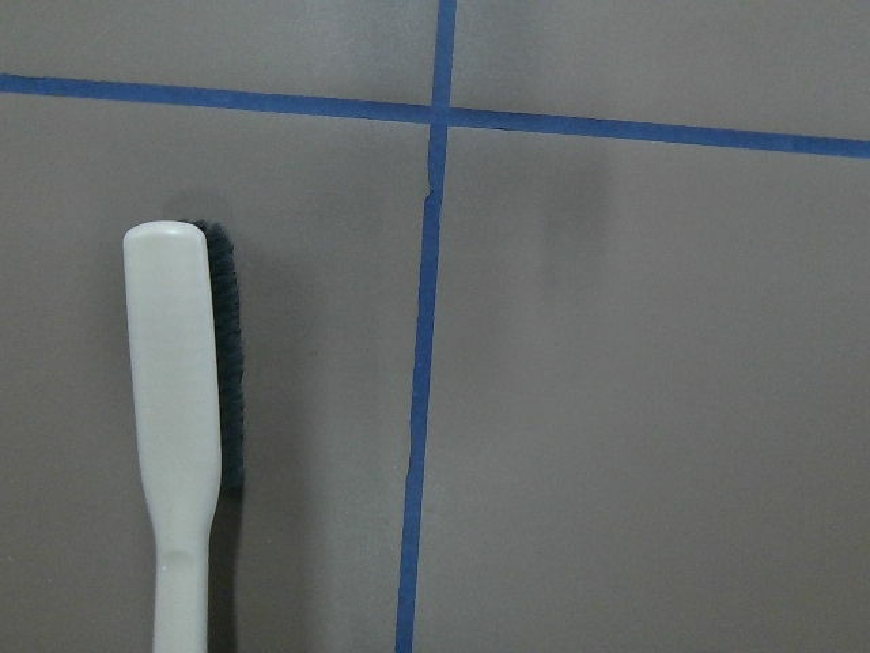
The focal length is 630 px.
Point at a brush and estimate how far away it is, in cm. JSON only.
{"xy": [180, 271], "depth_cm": 30.5}
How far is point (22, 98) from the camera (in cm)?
33.6
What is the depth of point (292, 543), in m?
0.36
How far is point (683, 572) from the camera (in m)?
0.37
